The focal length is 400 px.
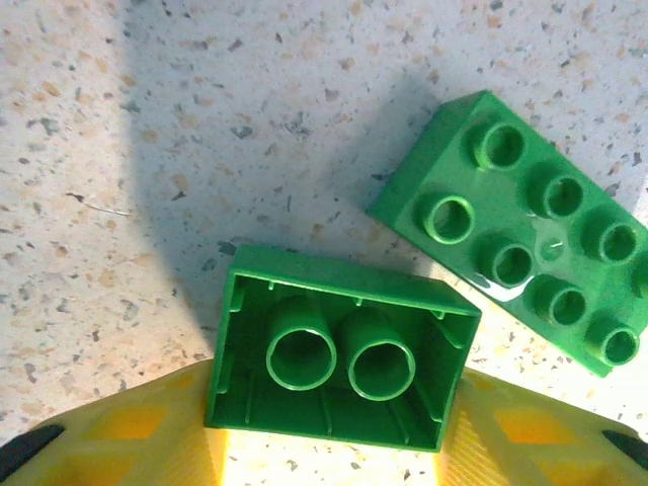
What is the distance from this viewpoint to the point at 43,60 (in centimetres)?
7.9

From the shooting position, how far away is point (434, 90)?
9.0 centimetres

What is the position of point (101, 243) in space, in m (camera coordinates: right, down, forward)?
(-0.050, 0.000, 0.087)

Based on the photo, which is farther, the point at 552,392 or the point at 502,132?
the point at 552,392

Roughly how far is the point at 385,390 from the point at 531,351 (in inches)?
2.04

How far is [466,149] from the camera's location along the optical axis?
73mm

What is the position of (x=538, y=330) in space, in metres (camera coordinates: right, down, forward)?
(0.045, 0.018, 0.082)

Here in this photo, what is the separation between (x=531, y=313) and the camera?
0.081m

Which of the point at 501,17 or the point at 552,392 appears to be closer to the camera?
the point at 501,17

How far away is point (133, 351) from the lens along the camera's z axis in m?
0.093

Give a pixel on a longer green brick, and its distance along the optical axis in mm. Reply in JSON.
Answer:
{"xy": [525, 243], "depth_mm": 78}

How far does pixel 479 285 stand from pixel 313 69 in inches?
2.26

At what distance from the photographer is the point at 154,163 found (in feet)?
0.280

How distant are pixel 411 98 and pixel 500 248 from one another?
4.0 cm

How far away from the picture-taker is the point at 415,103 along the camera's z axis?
0.090m

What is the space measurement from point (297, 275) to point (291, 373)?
0.020 meters

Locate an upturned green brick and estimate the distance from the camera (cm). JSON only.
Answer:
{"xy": [344, 349], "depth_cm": 8.2}

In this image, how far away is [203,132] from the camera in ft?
0.280
